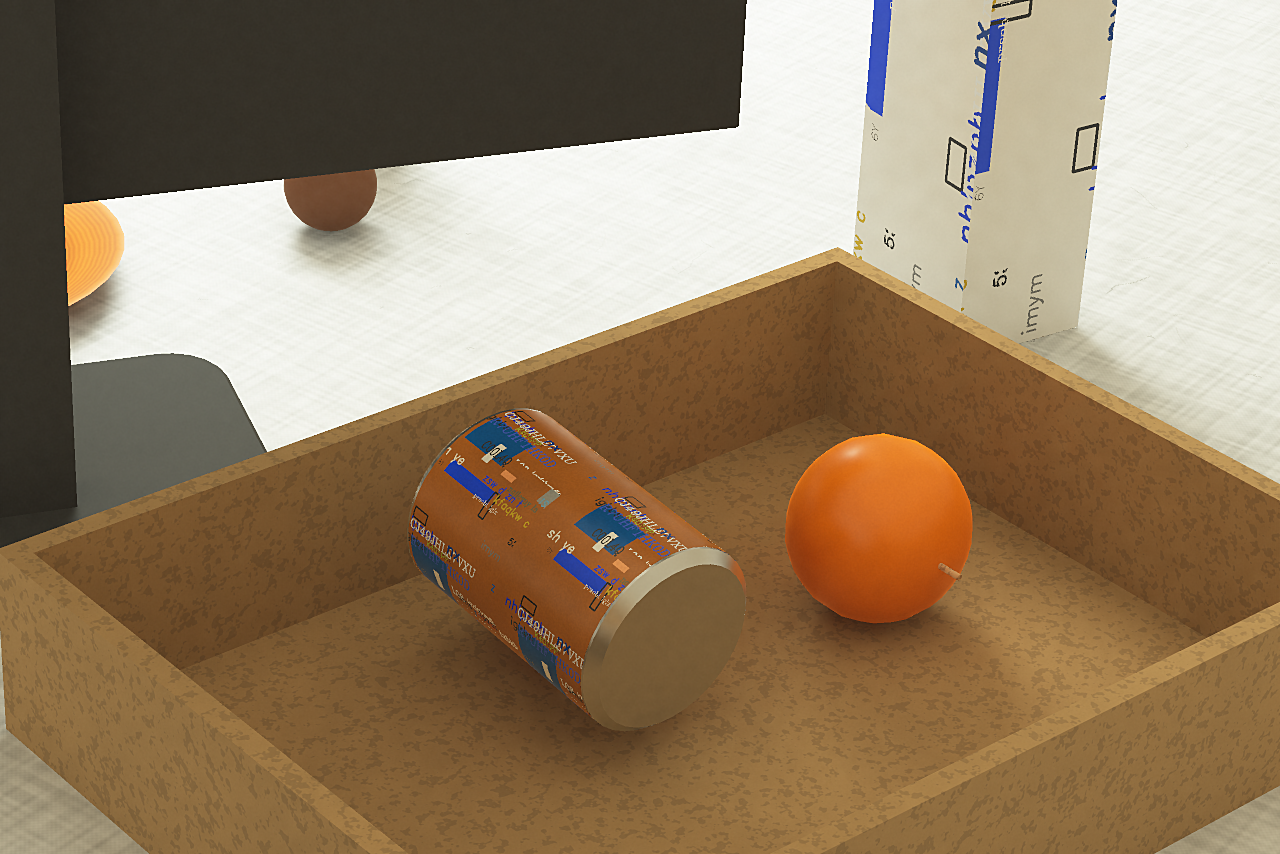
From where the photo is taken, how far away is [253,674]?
1239 millimetres

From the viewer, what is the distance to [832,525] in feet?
4.100

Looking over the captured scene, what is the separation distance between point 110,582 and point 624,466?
0.243 metres

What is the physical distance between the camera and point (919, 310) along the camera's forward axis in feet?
4.465

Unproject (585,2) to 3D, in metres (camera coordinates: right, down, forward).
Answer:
(-0.021, -0.166, 1.323)

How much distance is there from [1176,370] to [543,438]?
0.381 m

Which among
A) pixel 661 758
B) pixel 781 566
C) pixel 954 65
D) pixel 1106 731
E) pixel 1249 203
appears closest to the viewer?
pixel 1106 731

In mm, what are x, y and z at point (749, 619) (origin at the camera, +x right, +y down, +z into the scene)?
(42, 73, 1286)

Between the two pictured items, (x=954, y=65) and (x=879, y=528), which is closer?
(x=879, y=528)

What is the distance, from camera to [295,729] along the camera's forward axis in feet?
3.971

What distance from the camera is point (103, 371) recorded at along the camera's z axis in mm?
1417

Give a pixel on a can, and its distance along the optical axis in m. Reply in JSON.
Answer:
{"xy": [577, 569], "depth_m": 1.163}

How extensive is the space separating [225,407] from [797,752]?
317 millimetres

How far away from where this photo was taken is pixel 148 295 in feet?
4.919

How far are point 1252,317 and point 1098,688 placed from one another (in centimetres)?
32.6

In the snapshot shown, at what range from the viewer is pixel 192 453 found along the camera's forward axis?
4.468ft

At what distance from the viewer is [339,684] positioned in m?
1.236

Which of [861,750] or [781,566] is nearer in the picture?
[861,750]
